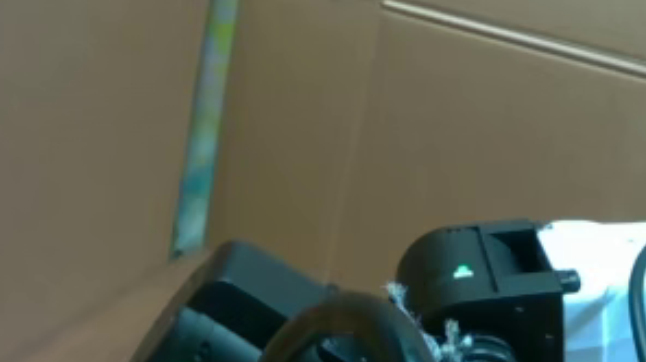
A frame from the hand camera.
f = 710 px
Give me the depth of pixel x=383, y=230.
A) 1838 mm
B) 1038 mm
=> B
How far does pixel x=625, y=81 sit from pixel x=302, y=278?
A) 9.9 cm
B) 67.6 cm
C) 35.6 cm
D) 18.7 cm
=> B
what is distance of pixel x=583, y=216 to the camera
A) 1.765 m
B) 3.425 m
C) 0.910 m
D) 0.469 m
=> C
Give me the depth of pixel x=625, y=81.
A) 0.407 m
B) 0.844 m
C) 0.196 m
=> B
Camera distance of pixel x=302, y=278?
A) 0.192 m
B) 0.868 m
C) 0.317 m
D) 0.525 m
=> C
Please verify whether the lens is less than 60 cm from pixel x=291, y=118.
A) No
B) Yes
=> A
